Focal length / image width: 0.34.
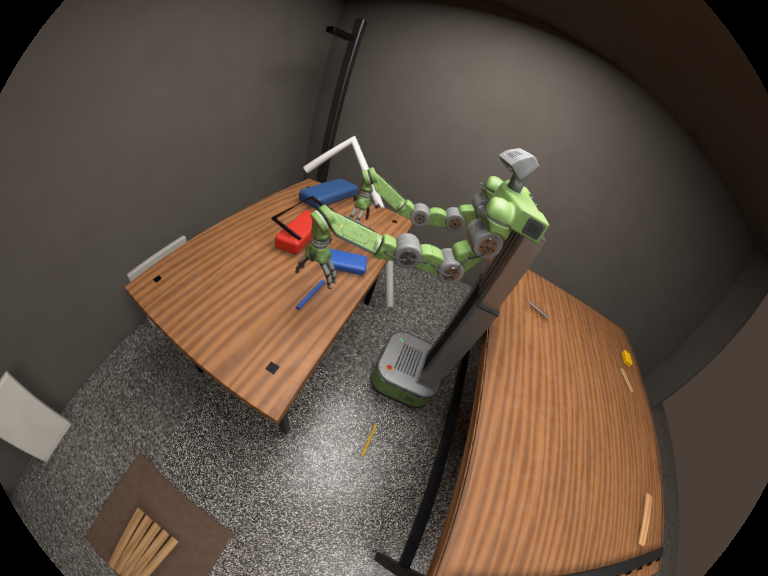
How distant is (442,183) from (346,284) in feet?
5.852

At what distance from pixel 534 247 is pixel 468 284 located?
2.162 m

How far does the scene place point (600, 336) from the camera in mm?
1534

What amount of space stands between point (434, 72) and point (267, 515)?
3.516 m

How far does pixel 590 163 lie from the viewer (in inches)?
66.91

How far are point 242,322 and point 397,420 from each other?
4.037 ft

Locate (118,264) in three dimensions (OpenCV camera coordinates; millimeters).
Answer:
(-1768, -157, 1072)

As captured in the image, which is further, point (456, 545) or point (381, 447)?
point (381, 447)

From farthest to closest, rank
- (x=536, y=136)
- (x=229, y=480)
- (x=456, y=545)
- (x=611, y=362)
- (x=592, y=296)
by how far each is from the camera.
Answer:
1. (x=592, y=296)
2. (x=536, y=136)
3. (x=611, y=362)
4. (x=229, y=480)
5. (x=456, y=545)

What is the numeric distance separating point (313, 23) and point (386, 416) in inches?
132.42

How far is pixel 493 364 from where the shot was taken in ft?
3.504

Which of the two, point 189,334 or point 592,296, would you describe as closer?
point 189,334

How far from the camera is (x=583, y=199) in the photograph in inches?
75.62

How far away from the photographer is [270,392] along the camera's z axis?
727mm

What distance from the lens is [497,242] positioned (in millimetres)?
803

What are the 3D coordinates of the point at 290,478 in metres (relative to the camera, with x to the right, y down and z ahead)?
(-0.535, 1.090, 1.137)

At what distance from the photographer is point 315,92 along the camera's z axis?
2.156 metres

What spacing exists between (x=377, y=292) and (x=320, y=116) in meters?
2.047

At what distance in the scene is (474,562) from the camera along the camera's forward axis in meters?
0.438

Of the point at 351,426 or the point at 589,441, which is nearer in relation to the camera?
the point at 589,441

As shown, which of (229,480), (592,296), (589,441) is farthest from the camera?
(592,296)

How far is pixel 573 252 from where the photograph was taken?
7.395 feet

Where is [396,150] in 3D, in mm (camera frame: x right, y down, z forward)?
(127, -1394, 2376)
